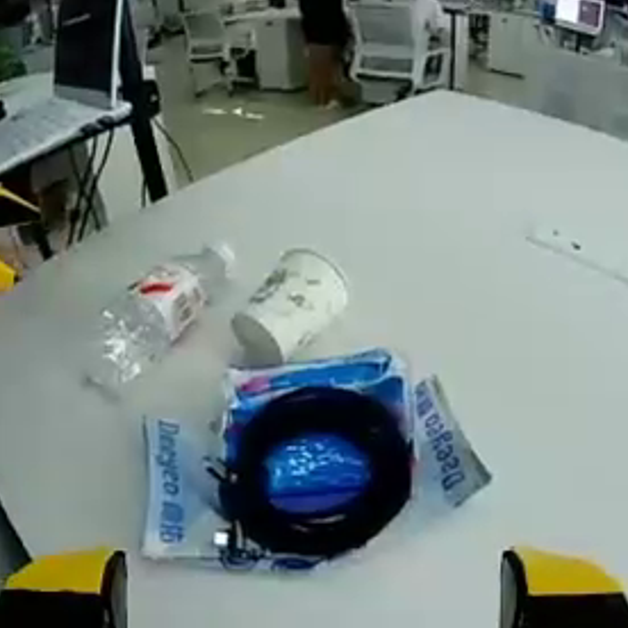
- If we want the white paper cup and the bottle at pixel column 158, row 308 less likely to touch, which way should the white paper cup be nudged sideways in the picture, right or left?
- Right
- The bottle at pixel column 158, row 308 sits toward which compass direction, west or east, if this photo was taken with the camera level and looking south?
- East
